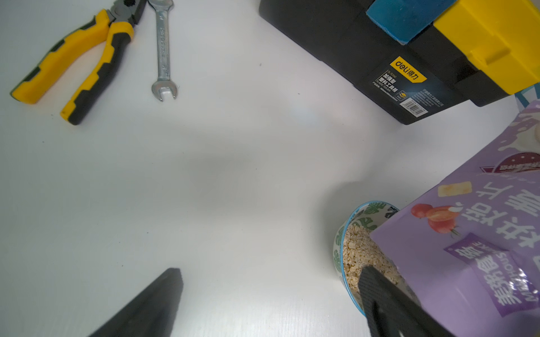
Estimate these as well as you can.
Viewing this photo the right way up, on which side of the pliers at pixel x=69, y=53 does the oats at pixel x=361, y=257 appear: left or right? right
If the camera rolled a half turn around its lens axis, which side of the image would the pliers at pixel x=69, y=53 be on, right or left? right
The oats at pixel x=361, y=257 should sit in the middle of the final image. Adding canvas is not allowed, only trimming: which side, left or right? left
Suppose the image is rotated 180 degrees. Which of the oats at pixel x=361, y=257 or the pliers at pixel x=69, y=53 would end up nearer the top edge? the oats
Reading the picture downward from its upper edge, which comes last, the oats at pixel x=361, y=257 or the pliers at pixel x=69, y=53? the oats
